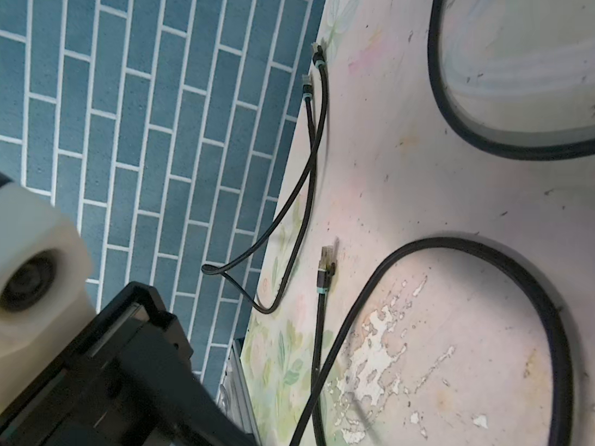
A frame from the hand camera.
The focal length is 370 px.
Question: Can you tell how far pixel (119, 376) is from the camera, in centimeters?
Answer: around 12.1 cm

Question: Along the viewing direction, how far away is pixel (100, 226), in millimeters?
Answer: around 559 mm

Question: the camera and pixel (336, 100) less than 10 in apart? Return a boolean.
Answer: false

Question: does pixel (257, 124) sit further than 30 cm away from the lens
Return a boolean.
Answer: true

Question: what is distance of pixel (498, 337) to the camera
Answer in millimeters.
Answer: around 192 mm

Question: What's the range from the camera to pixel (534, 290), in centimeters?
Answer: around 17.9 cm

